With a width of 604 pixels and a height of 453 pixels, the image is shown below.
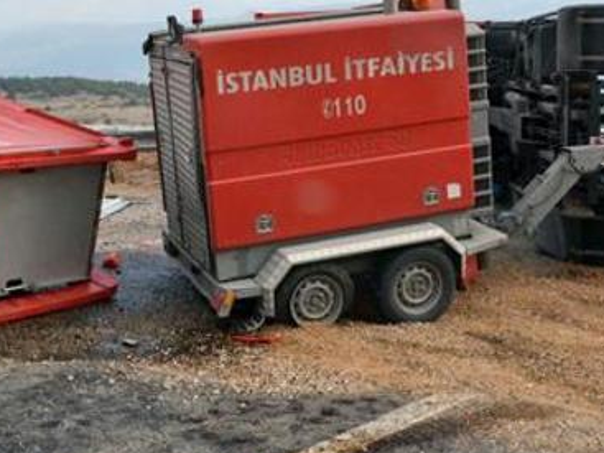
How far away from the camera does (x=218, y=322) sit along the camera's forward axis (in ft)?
23.2

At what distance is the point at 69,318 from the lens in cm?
716

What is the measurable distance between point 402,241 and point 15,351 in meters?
2.63

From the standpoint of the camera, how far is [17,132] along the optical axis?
23.9ft

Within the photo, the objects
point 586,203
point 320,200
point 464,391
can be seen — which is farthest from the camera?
point 586,203

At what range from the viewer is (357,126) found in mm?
6749

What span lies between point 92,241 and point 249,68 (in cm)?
194

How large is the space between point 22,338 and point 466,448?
10.3 ft

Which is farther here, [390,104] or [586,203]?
[586,203]

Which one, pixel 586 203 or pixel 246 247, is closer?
pixel 246 247

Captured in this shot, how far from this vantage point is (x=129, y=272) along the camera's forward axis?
8627 millimetres

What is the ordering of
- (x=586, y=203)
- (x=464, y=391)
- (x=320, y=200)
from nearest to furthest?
(x=464, y=391), (x=320, y=200), (x=586, y=203)

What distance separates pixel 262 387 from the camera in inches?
225

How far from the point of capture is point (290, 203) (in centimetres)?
665

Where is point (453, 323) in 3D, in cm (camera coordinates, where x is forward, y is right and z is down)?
(718, 104, 67)

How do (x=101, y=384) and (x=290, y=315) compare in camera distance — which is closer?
(x=101, y=384)

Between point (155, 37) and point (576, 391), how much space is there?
3.80m

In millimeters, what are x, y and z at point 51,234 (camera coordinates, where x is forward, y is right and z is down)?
(7143, -1770, 60)

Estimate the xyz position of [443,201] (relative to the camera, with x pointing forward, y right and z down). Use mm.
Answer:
(7103, 967, -172)

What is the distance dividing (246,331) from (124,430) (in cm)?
177

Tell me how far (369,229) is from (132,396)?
2.13 metres

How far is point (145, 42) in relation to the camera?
7.61m

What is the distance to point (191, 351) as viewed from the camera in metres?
6.45
